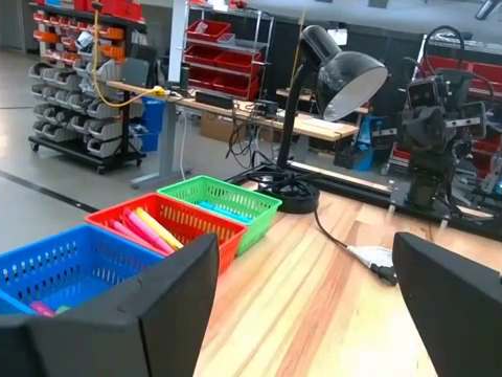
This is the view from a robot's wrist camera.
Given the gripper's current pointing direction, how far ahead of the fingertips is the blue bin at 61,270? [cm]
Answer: 18.9
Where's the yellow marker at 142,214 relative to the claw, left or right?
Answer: left
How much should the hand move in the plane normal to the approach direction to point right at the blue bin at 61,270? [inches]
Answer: 8.9 to the left; 5.2 down
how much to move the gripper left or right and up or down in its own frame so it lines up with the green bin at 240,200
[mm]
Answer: 74 to the left; 144 down
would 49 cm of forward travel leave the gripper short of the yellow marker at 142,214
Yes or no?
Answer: No.
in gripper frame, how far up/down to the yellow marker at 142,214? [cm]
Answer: 11.4 down
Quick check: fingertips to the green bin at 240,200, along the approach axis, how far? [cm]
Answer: 41.0
